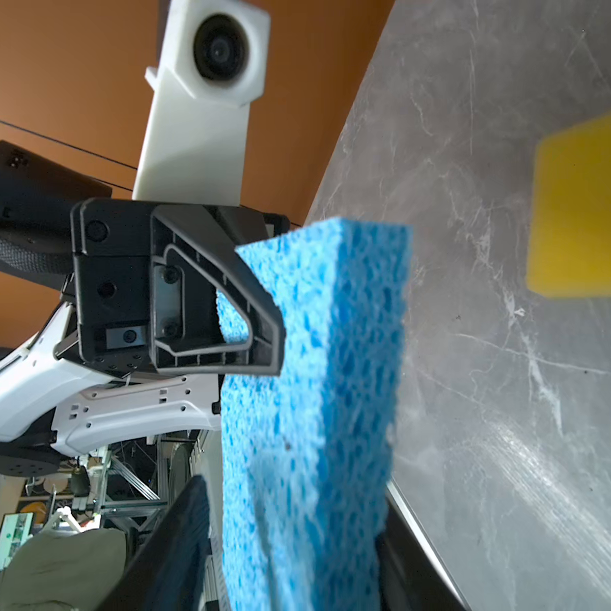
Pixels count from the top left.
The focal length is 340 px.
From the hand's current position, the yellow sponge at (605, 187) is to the right.
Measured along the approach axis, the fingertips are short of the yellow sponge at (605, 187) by 16.1 centimetres.
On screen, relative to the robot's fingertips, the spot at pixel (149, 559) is lower.
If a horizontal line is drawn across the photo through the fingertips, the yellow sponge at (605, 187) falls above it.
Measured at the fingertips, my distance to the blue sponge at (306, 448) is 3.3 centimetres.
